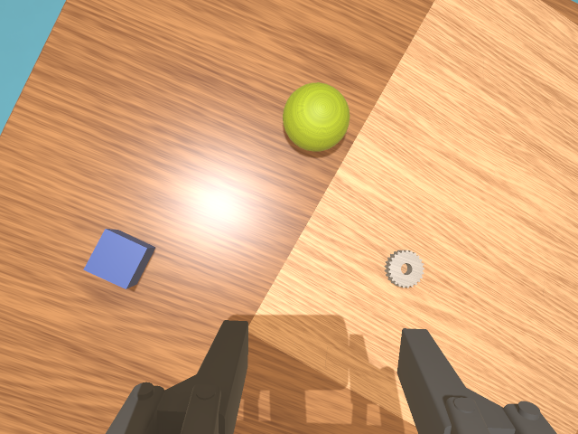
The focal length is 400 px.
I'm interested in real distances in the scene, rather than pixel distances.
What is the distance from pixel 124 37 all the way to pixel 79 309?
0.777 ft

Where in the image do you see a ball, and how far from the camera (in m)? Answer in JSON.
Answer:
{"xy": [316, 117], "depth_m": 0.316}

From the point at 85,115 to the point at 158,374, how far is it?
23.0 cm

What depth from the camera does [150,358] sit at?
34.3cm

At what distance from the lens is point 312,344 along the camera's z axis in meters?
0.36

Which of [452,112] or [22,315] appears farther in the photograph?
[452,112]

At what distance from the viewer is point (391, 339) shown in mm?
371

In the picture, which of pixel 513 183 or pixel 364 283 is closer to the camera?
pixel 364 283

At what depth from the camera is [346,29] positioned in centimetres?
38.1

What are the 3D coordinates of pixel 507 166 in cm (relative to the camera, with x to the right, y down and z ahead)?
(21.3, -4.9, 39.5)

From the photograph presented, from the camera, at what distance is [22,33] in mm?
1018

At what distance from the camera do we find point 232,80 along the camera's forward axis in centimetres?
36.4

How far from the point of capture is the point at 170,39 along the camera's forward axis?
0.36 meters

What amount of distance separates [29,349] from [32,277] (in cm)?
5.9

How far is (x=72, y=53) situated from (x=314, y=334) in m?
0.32

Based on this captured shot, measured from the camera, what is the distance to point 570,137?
406 millimetres

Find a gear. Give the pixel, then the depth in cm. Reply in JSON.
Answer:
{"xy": [412, 268], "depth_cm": 36.6}

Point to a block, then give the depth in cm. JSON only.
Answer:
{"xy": [119, 258], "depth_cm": 31.1}

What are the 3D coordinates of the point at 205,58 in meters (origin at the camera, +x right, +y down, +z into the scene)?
(-0.075, -0.142, 0.362)
